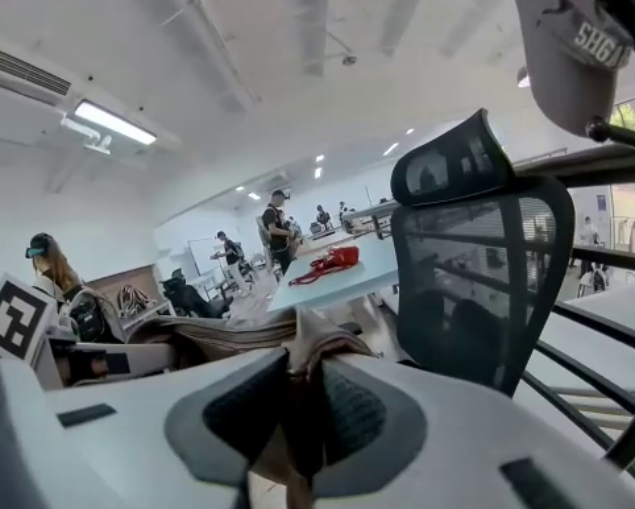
[INFO] distance from camera to pixel <327, 292>: 0.84 metres.
[INFO] point-to-point distance pixel <169, 257>–pixel <391, 311>: 4.30 metres.
[INFO] distant one of pixel <140, 301>, pixel <169, 257>: Pixel <169, 257>.
[INFO] pixel <314, 91> camera distance: 2.93 metres.
[INFO] pixel <153, 120> z-depth: 2.11 metres.
[INFO] distance camera to pixel <449, 99>: 2.99 metres.
[INFO] depth reading for pixel <391, 311>: 1.81 metres.
